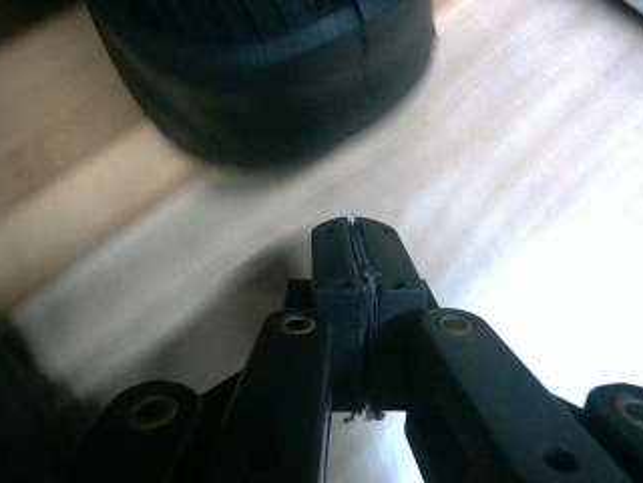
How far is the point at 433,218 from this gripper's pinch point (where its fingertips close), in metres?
0.035

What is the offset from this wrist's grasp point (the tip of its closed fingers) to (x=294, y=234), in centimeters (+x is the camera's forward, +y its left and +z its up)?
(1.5, 1.5, 1.0)

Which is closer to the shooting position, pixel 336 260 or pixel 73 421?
pixel 336 260

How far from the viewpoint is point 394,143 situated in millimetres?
138

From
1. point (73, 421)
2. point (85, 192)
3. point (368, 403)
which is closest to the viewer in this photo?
point (368, 403)

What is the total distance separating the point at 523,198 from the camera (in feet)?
0.439

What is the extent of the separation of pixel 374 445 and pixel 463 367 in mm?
62

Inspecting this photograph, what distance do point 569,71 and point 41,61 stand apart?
175mm

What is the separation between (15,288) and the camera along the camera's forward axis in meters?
0.122

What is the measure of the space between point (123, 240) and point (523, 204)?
120 millimetres

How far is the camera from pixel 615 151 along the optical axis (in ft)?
0.456

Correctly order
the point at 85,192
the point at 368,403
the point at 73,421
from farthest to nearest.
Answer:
the point at 85,192 → the point at 73,421 → the point at 368,403

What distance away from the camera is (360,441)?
11.4cm

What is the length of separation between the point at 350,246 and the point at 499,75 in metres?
0.094

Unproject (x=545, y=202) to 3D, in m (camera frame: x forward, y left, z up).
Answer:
(0.134, -0.068, 0.012)

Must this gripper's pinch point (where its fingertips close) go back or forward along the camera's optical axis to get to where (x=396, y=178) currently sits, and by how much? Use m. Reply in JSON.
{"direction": "forward", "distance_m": 0.021}

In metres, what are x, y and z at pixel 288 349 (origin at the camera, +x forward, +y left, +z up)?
(0.068, 0.005, -0.017)

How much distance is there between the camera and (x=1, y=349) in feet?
0.374

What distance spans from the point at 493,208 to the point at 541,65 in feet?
0.182

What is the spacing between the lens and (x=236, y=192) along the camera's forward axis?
132mm

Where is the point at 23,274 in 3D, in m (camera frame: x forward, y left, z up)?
(0.123, 0.086, -0.010)

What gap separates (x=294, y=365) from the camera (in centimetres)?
6.4

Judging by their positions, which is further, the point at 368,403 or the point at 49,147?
the point at 49,147

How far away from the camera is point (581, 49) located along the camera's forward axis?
0.490 ft

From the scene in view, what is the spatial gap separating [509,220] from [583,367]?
0.045m

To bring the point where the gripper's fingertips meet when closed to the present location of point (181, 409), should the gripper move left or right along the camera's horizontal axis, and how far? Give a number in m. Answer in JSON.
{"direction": "left", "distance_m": 0.025}
